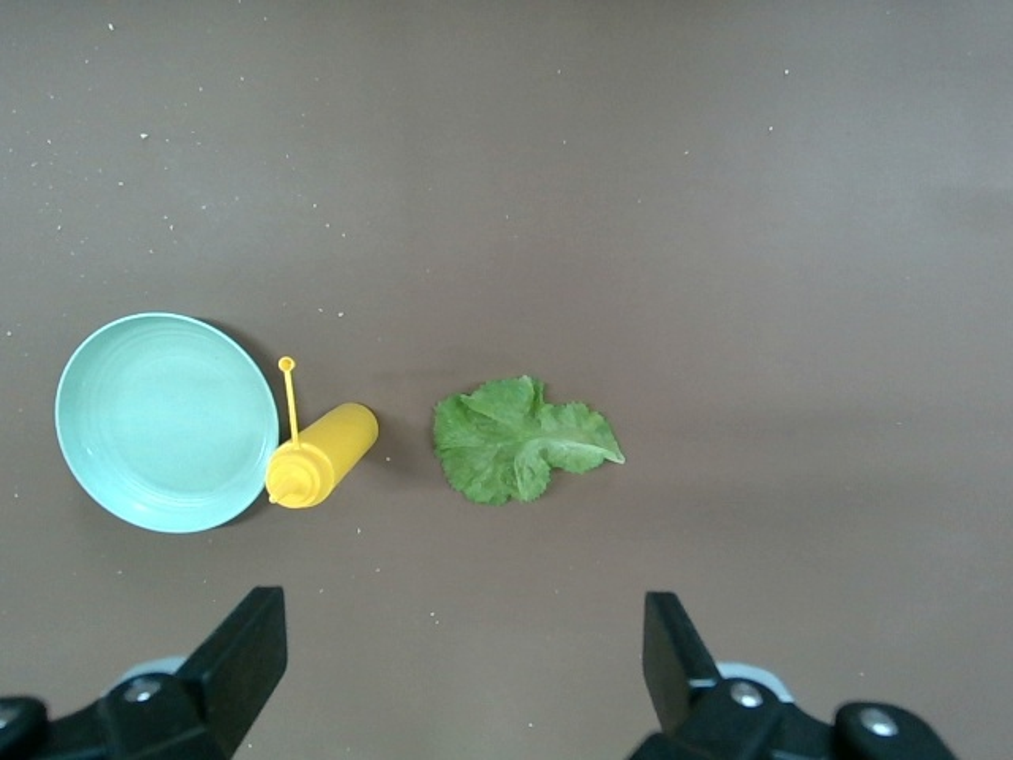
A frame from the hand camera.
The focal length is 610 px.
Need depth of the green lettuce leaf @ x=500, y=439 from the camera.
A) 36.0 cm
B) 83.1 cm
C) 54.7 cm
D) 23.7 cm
C) 54.7 cm
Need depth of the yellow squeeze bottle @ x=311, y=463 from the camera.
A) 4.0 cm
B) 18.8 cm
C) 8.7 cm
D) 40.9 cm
D) 40.9 cm
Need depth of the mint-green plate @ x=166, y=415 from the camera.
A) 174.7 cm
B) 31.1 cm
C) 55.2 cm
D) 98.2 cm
C) 55.2 cm
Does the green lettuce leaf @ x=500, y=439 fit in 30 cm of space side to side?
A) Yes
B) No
A) Yes
